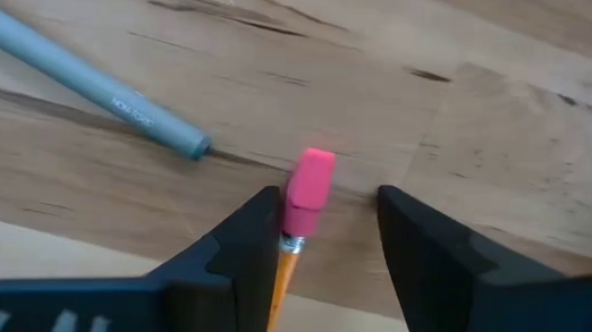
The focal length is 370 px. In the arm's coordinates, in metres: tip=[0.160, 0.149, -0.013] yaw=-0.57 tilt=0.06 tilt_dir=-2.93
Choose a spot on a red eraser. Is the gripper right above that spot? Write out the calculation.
Red eraser: pixel (309, 186)
Going straight down, the gripper lands at: (334, 201)
Gap right in the image ≈ -0.008 m
Gap up in the image ≈ 0.007 m
Image right, in the arm's axes = (cos(yaw), sin(yaw)) = (cos(-0.57), sin(-0.57)) = (0.842, -0.540)
Image up, in the arm's axes = (-sin(yaw), cos(yaw)) = (0.540, 0.842)
Move = gap right × image right + gap up × image up = -0.008 × (0.842, -0.540) + 0.007 × (0.540, 0.842) = (-0.003, 0.010) m
New position = tip + move = (0.160, 0.149) + (-0.003, 0.010) = (0.157, 0.159) m
Length of the move = √((-0.003)² + 0.010²) = 0.010 m
Lined up (within 0.02 m)? 0.010 < 0.02, so yes
